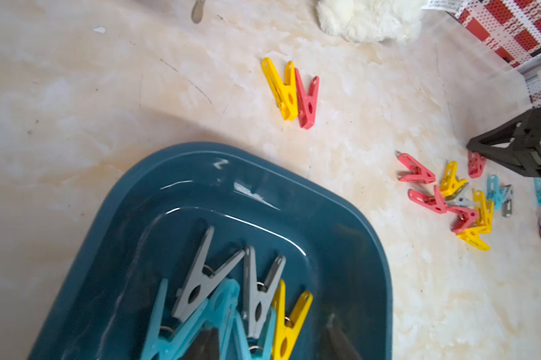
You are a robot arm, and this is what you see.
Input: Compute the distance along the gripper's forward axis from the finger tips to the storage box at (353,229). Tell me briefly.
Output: 77 millimetres from the fingertips.
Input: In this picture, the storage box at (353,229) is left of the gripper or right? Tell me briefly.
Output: Right.
